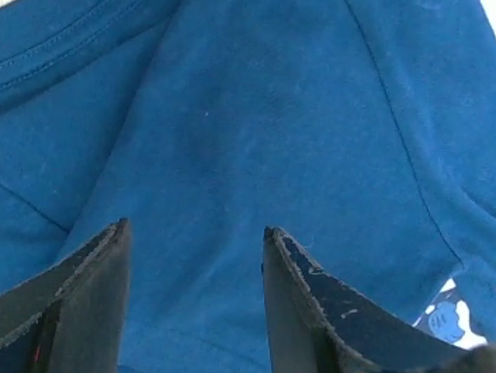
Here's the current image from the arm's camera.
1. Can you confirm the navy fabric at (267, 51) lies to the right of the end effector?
Yes
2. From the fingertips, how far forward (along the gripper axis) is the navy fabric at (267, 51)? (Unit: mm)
102 millimetres
